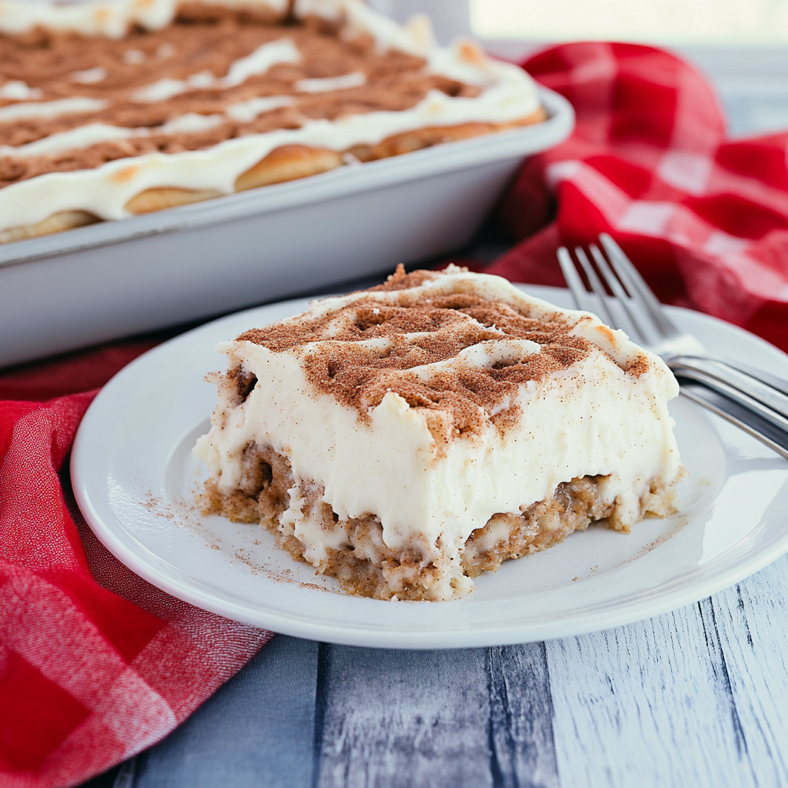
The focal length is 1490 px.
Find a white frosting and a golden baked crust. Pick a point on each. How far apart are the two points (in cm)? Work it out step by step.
White frosting: at (466, 469), depth ≈ 29.2 cm
Golden baked crust: at (415, 559), depth ≈ 29.2 cm
Offset across the image ≈ 2.0 cm
Depth offset = 29.2 − 29.2 = 0.0 cm
Distance = √(offset across the image² + depth offset²) = √(2.0² + 0.0²) = 2.0 cm
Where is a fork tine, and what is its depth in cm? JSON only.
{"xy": [637, 286], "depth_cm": 39.5}
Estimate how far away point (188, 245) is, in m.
0.392
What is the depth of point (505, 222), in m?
0.477
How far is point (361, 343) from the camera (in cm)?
31.6
